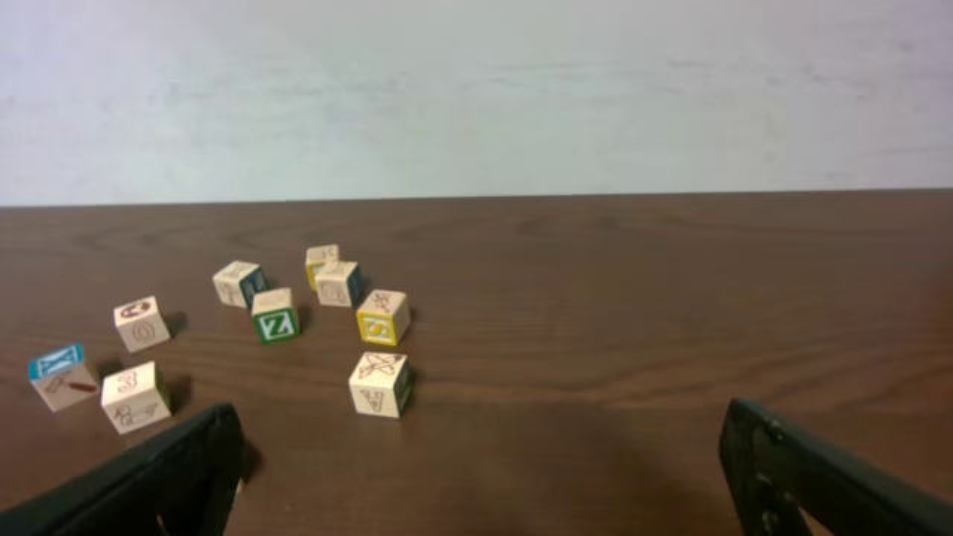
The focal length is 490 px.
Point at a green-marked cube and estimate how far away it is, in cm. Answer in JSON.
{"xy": [273, 310], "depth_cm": 36.9}
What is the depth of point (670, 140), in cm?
55.1
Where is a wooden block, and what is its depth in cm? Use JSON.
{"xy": [137, 407], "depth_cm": 30.7}
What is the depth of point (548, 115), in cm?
54.6
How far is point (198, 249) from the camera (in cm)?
53.0
